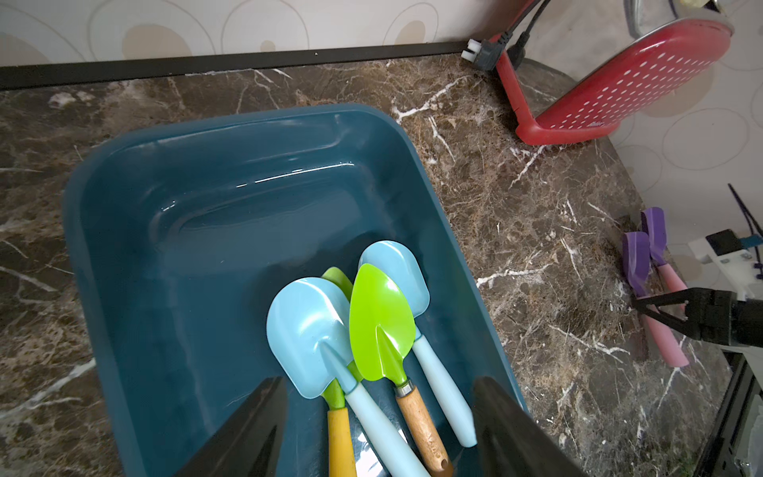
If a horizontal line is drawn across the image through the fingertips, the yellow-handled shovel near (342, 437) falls below it.
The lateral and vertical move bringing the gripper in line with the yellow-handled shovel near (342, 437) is 1.2 inches left and 5.7 inches down.
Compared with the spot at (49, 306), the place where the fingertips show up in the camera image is lower.
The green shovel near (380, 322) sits 9.5 inches from the camera.
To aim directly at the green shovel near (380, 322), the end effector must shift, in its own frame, down.
